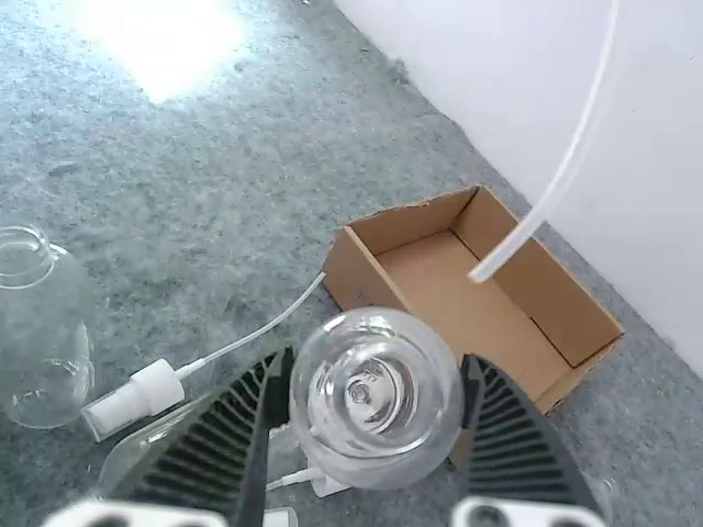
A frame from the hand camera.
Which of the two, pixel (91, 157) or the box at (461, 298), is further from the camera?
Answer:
the box at (461, 298)
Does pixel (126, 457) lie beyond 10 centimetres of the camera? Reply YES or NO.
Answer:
YES
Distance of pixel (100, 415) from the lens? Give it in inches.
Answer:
9.5 inches
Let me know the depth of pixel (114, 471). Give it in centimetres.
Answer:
24.3 centimetres
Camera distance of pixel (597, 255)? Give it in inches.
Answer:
22.1 inches
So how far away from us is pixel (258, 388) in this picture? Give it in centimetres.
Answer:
11.1 centimetres
